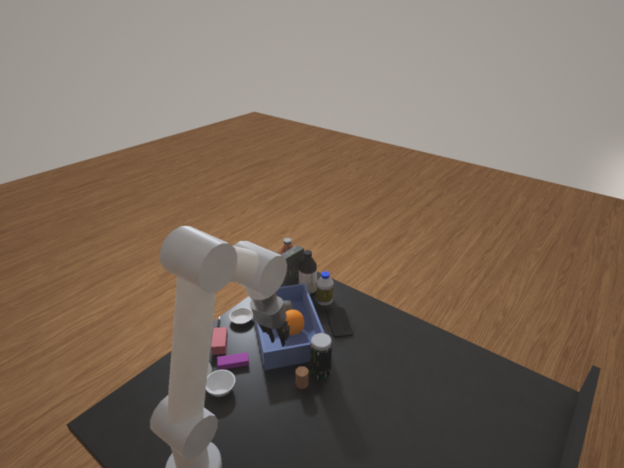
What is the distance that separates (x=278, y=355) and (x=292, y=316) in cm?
14.8

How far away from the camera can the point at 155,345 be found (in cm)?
262.8

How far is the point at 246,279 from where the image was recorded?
0.911 meters

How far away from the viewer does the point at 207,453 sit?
99.2 cm

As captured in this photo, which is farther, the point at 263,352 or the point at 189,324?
the point at 263,352

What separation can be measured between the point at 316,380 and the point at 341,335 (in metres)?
0.202

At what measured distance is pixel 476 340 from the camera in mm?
2705

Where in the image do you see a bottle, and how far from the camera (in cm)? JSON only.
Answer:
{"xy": [308, 272], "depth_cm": 154.7}

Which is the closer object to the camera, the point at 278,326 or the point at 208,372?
the point at 278,326

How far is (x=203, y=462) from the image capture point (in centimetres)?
98.0

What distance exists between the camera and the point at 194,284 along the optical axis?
77.2cm

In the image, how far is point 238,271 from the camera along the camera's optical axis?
2.847 feet

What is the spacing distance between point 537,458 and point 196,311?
3.070 feet

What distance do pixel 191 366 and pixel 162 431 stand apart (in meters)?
0.180

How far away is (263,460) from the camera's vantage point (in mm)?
1057

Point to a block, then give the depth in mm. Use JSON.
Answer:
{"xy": [232, 360], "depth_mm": 1307}

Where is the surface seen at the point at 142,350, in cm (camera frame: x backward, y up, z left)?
(-259.3, -71.5, 104.0)

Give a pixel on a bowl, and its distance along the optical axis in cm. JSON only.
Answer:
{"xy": [220, 382], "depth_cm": 125.5}

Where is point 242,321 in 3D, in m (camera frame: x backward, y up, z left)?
(-1.480, -0.307, 0.242)

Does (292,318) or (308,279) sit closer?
(292,318)
